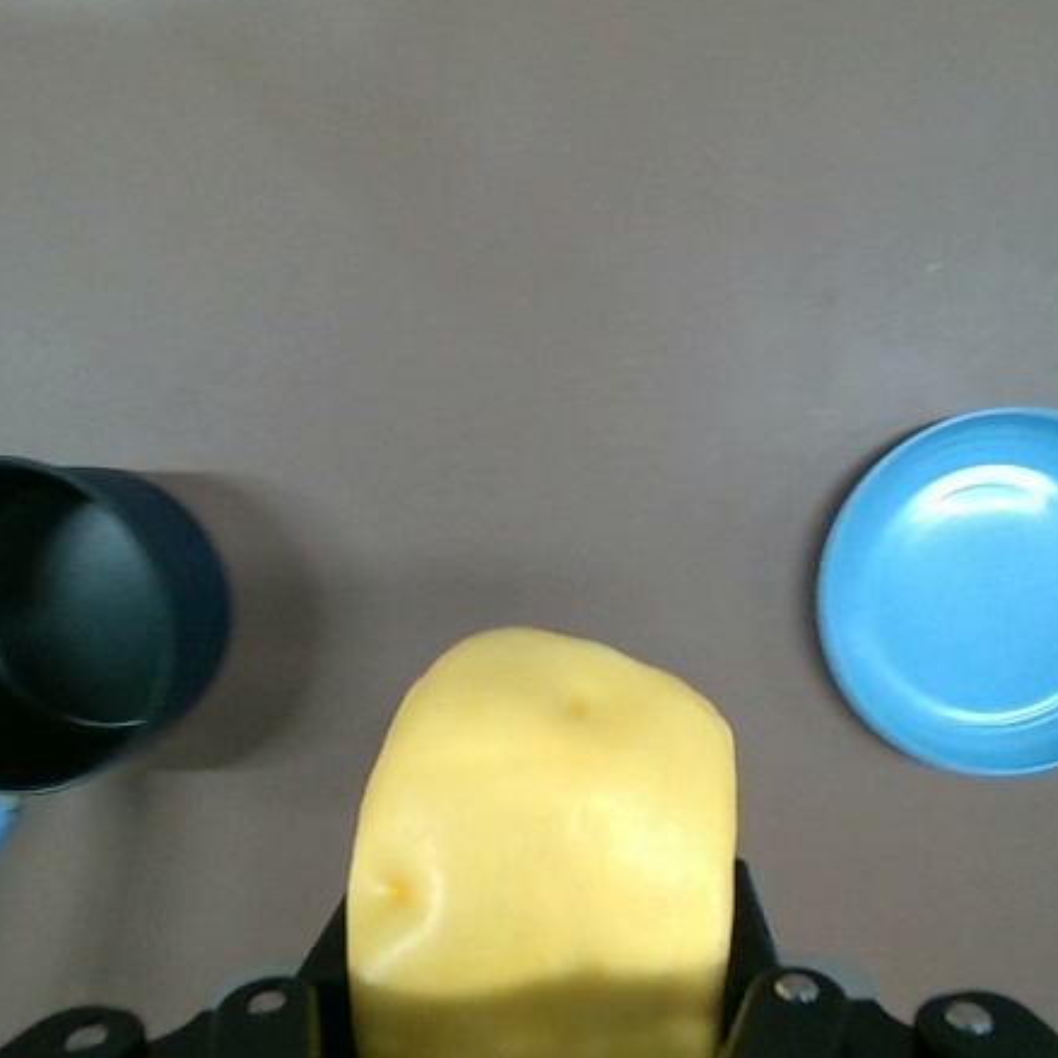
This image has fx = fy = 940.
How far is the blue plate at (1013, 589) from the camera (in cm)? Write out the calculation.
Actual span ≈ 20.0 cm
Edges: (1007, 408), (1007, 774)
Span in pixels = 774 − 408 = 366 px
Distance from the camera = focal length × actual span / span in pixels = 940 × 20.0 / 366 = 51.4 cm
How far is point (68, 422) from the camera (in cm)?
53.0
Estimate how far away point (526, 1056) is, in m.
0.116
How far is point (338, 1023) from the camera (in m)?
0.121
